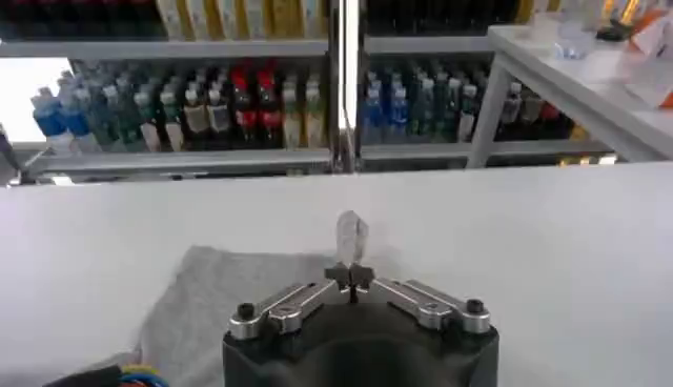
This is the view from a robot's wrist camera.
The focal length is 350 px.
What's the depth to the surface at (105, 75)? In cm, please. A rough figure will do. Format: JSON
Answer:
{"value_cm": 107}
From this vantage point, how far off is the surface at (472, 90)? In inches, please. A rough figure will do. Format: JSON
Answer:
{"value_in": 41}
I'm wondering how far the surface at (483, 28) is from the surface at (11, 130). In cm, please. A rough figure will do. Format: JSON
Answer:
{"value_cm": 215}
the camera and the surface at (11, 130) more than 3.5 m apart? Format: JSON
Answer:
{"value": false}
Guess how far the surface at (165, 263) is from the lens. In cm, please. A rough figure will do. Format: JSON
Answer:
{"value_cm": 24}
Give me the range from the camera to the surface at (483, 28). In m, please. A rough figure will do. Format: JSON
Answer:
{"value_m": 0.96}
